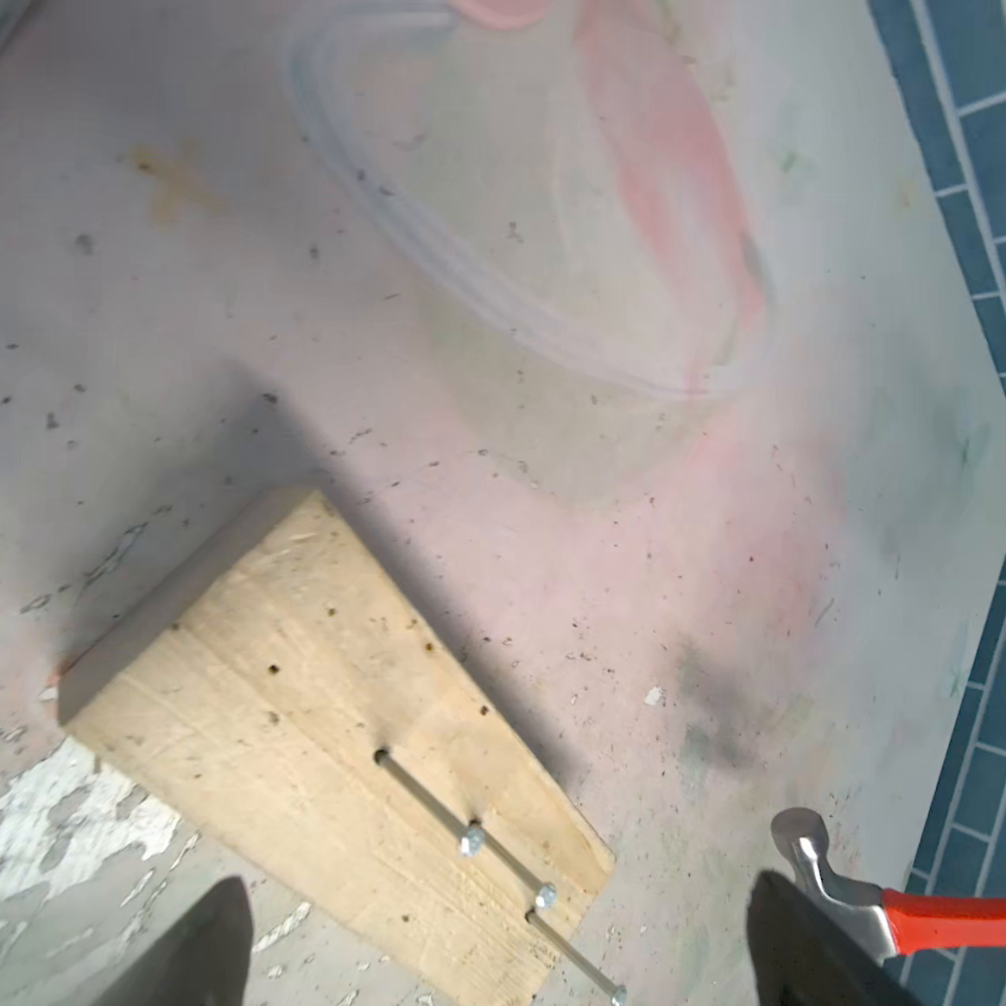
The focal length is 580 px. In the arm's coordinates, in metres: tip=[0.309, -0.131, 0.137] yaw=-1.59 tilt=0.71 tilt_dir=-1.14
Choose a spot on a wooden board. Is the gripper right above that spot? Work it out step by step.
Wooden board: pixel (277, 667)
Spot straight below the gripper: (310, 704)
Gap right in the picture ≈ -0.008 m
Gap up in the picture ≈ 0.012 m
Picture right, in the arm's axes = (cos(yaw), sin(yaw)) = (cos(-1.59), sin(-1.59)) = (-0.019, -1.000)
Picture up, in the arm's axes = (-sin(yaw), cos(yaw)) = (1.000, -0.019)
Move = gap right × picture right + gap up × picture up = -0.008 × (-0.019, -1.000) + 0.012 × (1.000, -0.019) = (0.012, 0.008) m
Target = tip + move = (0.309, -0.131) + (0.012, 0.008) = (0.321, -0.123) m
Distance to move = √(0.012² + 0.008²) = 0.014 m
Lined up (within 0.02 m)? 0.014 < 0.02, so yes
